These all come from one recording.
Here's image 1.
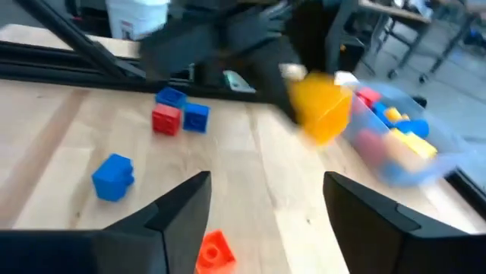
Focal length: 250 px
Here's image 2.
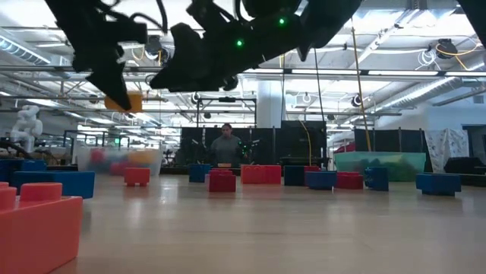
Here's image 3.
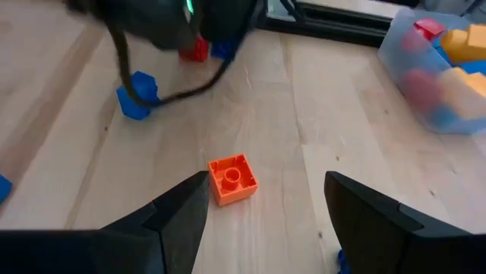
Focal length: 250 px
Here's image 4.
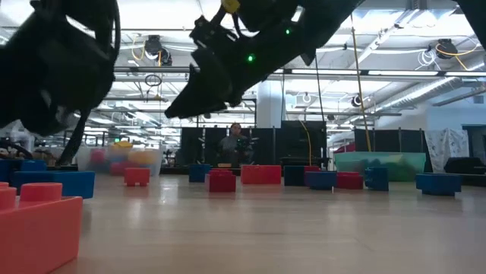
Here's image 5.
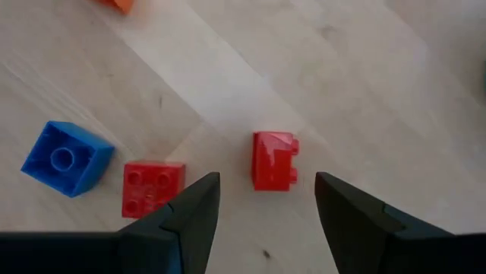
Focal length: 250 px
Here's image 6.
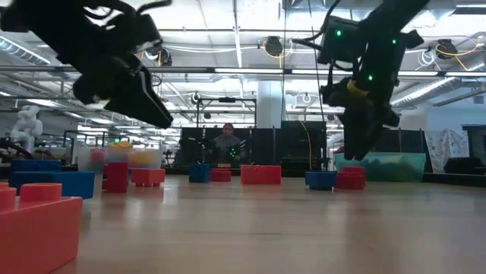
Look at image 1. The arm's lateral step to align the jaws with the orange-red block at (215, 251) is 3.5 cm left.
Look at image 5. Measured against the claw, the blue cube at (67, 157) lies left.
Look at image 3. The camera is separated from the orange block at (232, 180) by 20.2 cm.
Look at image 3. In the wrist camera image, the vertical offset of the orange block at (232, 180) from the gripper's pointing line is 4.8 cm down.
